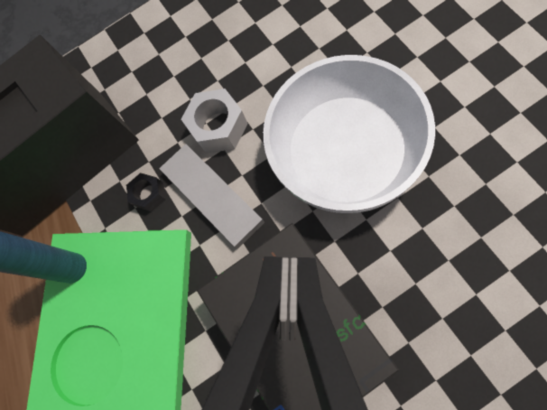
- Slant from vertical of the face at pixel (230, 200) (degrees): 90
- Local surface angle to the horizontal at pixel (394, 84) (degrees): 78
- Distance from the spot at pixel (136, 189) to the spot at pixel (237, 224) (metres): 0.068
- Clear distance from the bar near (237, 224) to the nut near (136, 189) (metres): 0.005
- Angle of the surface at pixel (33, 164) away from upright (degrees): 0
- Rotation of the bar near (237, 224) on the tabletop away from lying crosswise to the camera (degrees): 46
